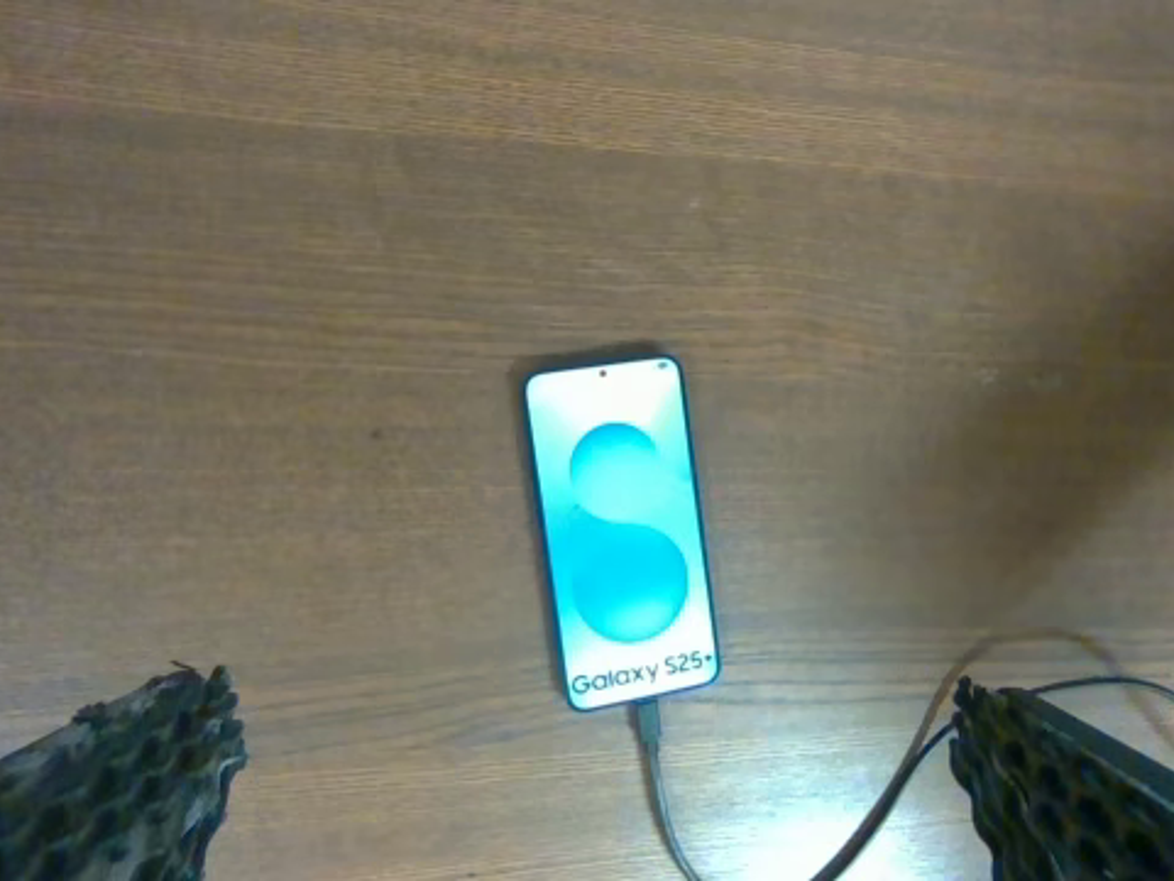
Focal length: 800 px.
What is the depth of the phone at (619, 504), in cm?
37.2
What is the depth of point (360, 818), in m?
0.351
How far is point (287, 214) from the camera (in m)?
0.339
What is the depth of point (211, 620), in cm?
33.5
